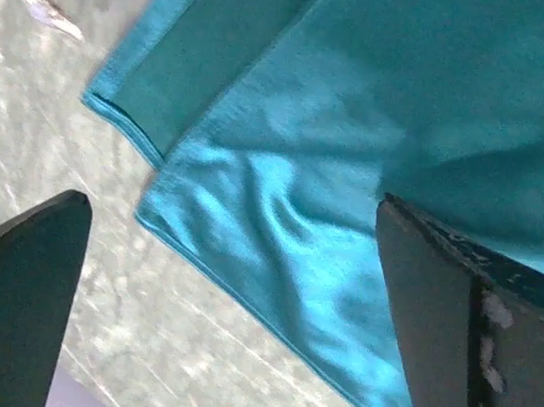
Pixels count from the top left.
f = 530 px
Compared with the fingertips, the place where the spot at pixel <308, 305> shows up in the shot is lower.
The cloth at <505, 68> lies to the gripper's right.
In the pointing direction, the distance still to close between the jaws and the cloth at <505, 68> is 11mm.
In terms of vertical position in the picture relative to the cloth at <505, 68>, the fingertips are further down.
